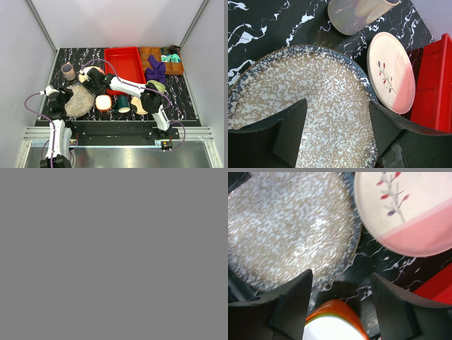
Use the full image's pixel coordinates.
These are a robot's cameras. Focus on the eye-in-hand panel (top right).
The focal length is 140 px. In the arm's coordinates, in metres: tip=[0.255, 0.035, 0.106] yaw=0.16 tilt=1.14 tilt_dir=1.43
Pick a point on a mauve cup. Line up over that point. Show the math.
Mauve cup: at (358, 14)
Going straight down, the gripper lands at: (308, 105)
Error right in the picture ≈ 0.055 m
Error up in the picture ≈ 0.154 m
Picture right, in the arm's axes = (cos(yaw), sin(yaw)) = (cos(0.16), sin(0.16)) = (0.987, 0.159)
Picture up, in the arm's axes = (-sin(yaw), cos(yaw)) = (-0.159, 0.987)
Move = error right × picture right + error up × picture up = 0.055 × (0.987, 0.159) + 0.154 × (-0.159, 0.987) = (0.030, 0.161) m
New position = tip + move = (0.255, 0.035) + (0.030, 0.161) = (0.285, 0.196) m
Length of the move = √(0.030² + 0.161²) = 0.164 m
Already lined up (within 0.02 m)? 0.164 ≥ 0.02, so no
